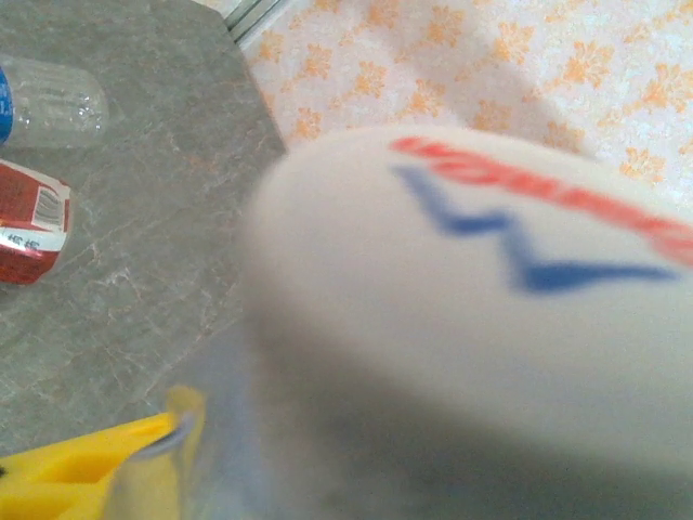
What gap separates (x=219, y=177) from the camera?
0.517 meters

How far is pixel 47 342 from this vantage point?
0.299 metres

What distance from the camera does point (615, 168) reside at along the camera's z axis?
20.11 inches

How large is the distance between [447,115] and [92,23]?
0.439 metres

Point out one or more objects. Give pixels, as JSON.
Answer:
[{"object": "blurred white label", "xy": [487, 281]}]

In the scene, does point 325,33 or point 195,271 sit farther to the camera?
point 325,33

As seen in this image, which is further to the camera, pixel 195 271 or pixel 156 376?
pixel 195 271

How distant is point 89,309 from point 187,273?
0.105 m

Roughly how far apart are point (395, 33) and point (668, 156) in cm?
37.9

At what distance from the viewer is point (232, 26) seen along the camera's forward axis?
2.250 feet

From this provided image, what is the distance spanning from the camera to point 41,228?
0.859 feet

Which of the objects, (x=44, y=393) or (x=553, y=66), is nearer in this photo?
(x=44, y=393)

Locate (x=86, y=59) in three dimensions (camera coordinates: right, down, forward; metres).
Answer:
(-0.256, -0.202, 0.423)

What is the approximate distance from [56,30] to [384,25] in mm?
407

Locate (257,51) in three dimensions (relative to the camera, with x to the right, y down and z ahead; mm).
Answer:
(-141, -351, 710)

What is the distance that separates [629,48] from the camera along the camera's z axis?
1.581 feet

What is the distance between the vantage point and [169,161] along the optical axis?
0.460m

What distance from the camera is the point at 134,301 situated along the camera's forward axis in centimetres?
36.6
